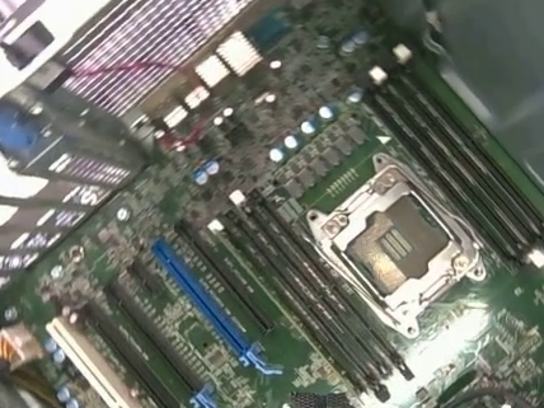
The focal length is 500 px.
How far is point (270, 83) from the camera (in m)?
0.324
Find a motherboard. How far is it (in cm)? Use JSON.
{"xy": [326, 231], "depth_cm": 31.6}
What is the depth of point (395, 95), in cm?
31.7
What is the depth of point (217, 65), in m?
0.297
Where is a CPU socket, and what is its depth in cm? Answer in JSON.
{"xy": [393, 239], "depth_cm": 31.6}
